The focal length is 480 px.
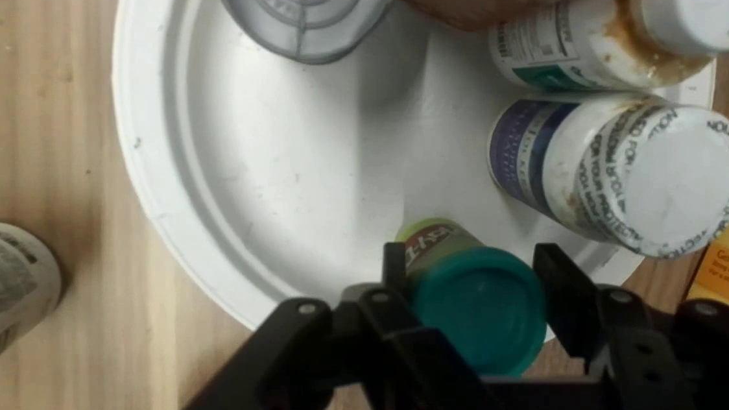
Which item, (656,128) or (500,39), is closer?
(656,128)

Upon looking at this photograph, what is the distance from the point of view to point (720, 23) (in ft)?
0.32

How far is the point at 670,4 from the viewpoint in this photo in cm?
9.7

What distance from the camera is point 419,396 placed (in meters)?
0.08

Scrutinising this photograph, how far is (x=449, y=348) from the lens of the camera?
96 millimetres

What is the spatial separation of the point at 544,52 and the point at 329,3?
65 mm

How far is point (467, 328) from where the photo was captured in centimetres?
15.1

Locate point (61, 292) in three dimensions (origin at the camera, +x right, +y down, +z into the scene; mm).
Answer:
(-122, 35, 198)

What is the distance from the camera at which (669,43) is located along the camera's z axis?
4.10 inches

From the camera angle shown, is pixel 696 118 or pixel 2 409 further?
pixel 2 409

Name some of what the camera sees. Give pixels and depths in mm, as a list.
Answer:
- white plate (280, 185): 189 mm

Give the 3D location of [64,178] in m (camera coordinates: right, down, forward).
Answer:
(-0.114, -0.010, 0.187)

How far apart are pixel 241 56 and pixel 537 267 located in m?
0.13

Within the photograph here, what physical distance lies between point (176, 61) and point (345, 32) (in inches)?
2.80

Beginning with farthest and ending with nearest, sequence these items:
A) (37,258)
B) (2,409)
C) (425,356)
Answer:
(2,409), (37,258), (425,356)

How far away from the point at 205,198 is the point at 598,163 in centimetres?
12.9

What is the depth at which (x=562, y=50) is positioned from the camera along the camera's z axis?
0.13 meters

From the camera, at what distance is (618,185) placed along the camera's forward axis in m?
0.11
